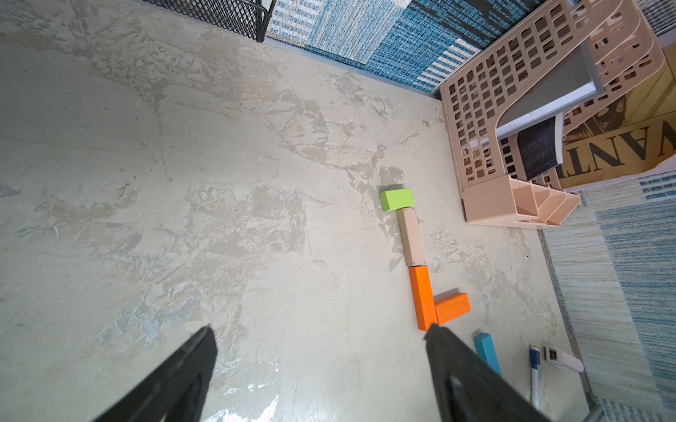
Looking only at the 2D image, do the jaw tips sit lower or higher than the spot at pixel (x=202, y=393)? In the 2D image, the jaw tips appear higher than the spot at pixel (x=202, y=393).
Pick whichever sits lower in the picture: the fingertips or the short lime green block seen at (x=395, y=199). In the picture, the fingertips appear lower than the short lime green block seen at (x=395, y=199).
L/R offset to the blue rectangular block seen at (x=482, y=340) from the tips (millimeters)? Approximately 263 millimeters right.
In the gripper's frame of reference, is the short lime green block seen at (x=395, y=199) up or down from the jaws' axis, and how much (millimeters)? It's 78 millimeters down.
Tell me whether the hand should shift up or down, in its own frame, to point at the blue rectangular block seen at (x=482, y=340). Go down.
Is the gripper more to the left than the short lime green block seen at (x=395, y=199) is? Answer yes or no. Yes
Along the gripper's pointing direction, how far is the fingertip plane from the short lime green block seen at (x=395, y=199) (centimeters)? Still 28.7 centimeters.
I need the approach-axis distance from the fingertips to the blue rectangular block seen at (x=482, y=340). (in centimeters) Roughly 20.3 centimeters ahead of the tips.
